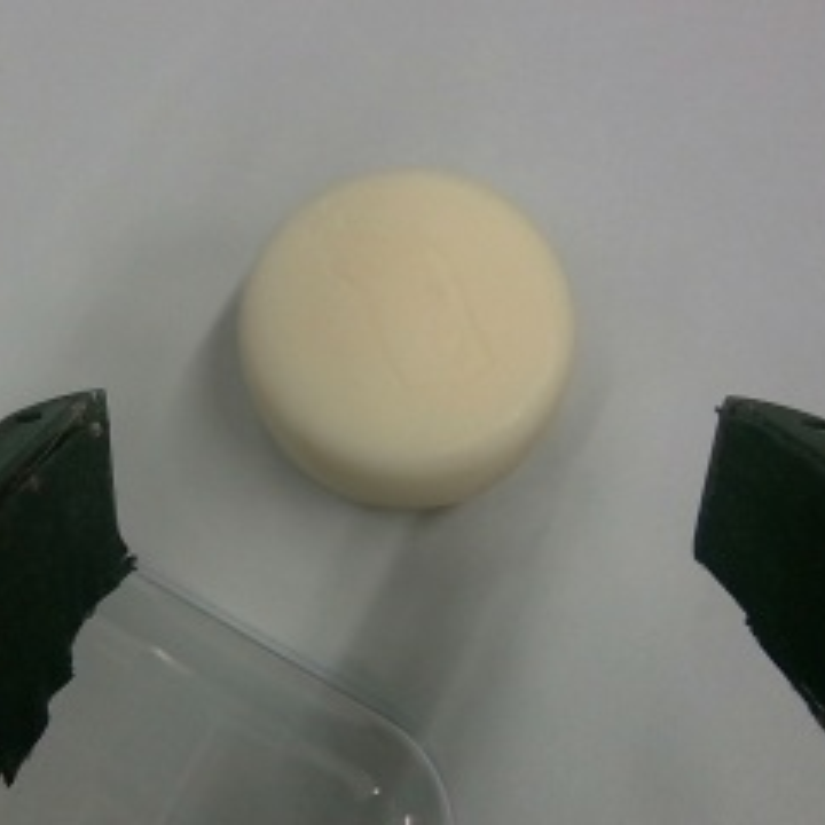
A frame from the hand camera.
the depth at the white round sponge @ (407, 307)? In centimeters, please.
It's about 13.8 cm away.
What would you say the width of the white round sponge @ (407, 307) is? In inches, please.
Looks like 2.4 in.
